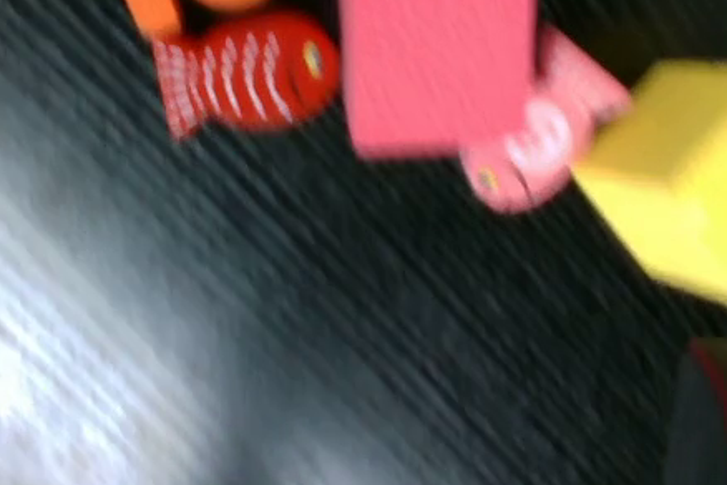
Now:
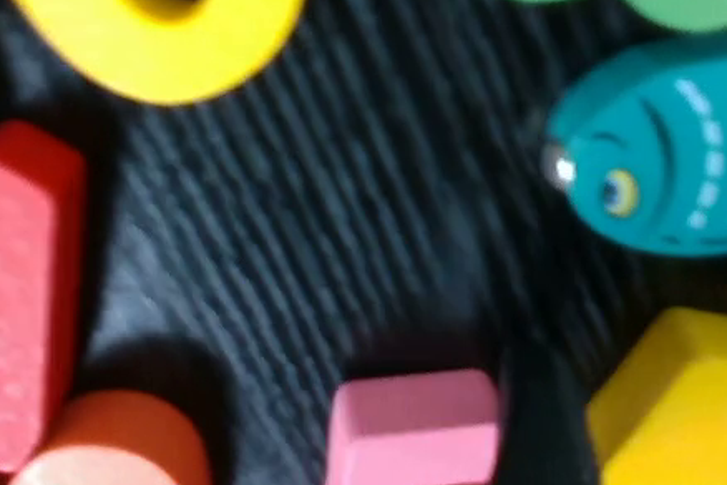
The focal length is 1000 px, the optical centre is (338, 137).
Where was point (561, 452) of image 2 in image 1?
on the gripper
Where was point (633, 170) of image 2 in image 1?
out of view
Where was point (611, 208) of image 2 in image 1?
out of view
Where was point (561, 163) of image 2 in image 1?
out of view
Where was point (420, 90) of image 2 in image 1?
out of view
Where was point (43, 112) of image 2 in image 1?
out of view
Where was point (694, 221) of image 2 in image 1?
out of view
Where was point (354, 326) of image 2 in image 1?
out of view
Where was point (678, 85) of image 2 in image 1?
out of view
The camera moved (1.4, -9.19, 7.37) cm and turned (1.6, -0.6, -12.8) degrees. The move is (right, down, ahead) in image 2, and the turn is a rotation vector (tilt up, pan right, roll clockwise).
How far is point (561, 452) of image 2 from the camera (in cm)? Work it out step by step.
Match in image 1: it moves with the camera, so can't triangulate
Depth by eye ~ 8.8 cm
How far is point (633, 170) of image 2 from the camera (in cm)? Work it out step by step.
Match in image 1: out of view, so can't triangulate
Depth by eye ~ 10.0 cm
